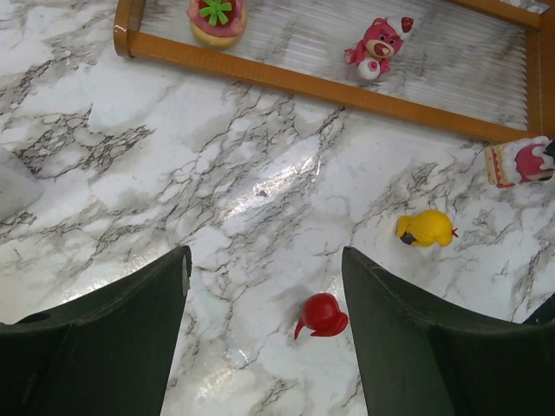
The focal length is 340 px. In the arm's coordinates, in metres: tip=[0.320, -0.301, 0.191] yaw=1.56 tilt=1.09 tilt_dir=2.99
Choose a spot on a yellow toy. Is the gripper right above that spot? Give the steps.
Yellow toy: pixel (430, 227)
Where the gripper would land: (226, 268)
Offset right in the image ≈ 0.185 m
Offset up in the image ≈ 0.037 m
Image right, in the arm's axes = (cos(yaw), sin(yaw)) = (cos(1.56), sin(1.56)) = (0.011, 1.000)
Image up, in the arm's axes = (-sin(yaw), cos(yaw)) = (-1.000, 0.011)
Move = offset right * image right + offset up * image up = 0.185 * (0.011, 1.000) + 0.037 * (-1.000, 0.011) = (-0.035, 0.185) m
New position = tip + move = (0.320, -0.301) + (-0.035, 0.185) = (0.285, -0.116) m
Length of the move = sqrt((-0.035)^2 + 0.185^2) = 0.188 m
Lined up (within 0.02 m)? 0.188 >= 0.02, so no
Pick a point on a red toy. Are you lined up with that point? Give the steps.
Red toy: pixel (323, 316)
Where the gripper would land: (226, 268)
Offset right in the image ≈ 0.075 m
Offset up in the image ≈ -0.041 m
Image right, in the arm's axes = (cos(yaw), sin(yaw)) = (cos(1.56), sin(1.56)) = (0.011, 1.000)
Image up, in the arm's axes = (-sin(yaw), cos(yaw)) = (-1.000, 0.011)
Move = offset right * image right + offset up * image up = 0.075 * (0.011, 1.000) + (-0.041) * (-1.000, 0.011) = (0.042, 0.075) m
New position = tip + move = (0.320, -0.301) + (0.042, 0.075) = (0.362, -0.226) m
Length of the move = sqrt(0.042^2 + 0.075^2) = 0.086 m
Lined up (within 0.02 m)? 0.086 >= 0.02, so no
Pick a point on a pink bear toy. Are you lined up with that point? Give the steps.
Pink bear toy: pixel (384, 38)
Where the gripper would land: (226, 268)
Offset right in the image ≈ 0.135 m
Offset up in the image ≈ 0.211 m
Image right, in the arm's axes = (cos(yaw), sin(yaw)) = (cos(1.56), sin(1.56)) = (0.011, 1.000)
Image up, in the arm's axes = (-sin(yaw), cos(yaw)) = (-1.000, 0.011)
Move = offset right * image right + offset up * image up = 0.135 * (0.011, 1.000) + 0.211 * (-1.000, 0.011) = (-0.210, 0.137) m
New position = tip + move = (0.320, -0.301) + (-0.210, 0.137) = (0.110, -0.164) m
Length of the move = sqrt((-0.210)^2 + 0.137^2) = 0.251 m
Lined up (within 0.02 m)? 0.251 >= 0.02, so no
